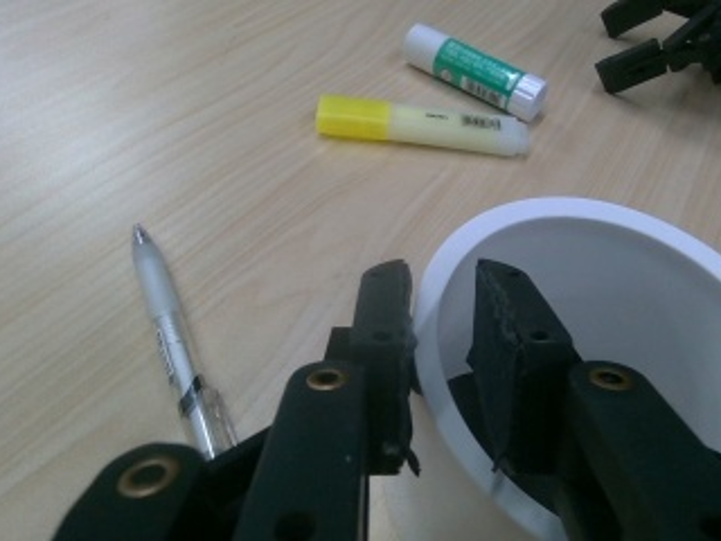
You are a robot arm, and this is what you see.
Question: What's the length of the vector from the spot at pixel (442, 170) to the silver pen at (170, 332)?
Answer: 0.163 meters

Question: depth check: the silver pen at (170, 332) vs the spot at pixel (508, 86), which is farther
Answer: the spot at pixel (508, 86)

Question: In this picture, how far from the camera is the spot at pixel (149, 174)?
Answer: 0.258 meters

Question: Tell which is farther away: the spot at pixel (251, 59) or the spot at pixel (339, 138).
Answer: the spot at pixel (251, 59)

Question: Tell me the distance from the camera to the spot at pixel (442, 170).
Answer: 0.272 meters

